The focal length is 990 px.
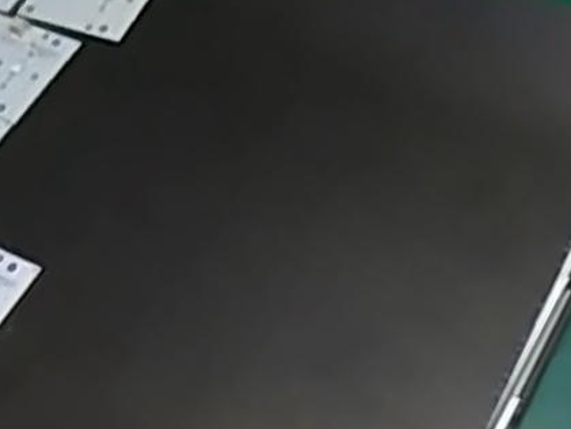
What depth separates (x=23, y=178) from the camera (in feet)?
1.182

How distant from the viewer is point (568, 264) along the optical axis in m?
0.323

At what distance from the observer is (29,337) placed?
32.8 cm

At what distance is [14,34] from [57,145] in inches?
2.10

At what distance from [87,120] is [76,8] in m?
0.050

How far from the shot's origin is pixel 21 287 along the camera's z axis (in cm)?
32.7

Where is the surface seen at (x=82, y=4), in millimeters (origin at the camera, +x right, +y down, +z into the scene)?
(-80, -82, 392)

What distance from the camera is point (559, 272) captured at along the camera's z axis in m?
0.320

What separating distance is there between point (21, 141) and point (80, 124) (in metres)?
0.022

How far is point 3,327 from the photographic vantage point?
1.053 ft

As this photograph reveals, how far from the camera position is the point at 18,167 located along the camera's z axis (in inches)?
14.22

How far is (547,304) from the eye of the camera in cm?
31.7

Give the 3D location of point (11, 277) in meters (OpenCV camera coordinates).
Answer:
(-0.090, 0.021, 0.329)

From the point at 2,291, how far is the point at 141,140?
0.078 meters

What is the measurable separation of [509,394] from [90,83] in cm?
19.3

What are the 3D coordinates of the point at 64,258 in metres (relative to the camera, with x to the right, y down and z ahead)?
(-0.075, 0.015, 0.338)

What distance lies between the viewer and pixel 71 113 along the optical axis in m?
0.372
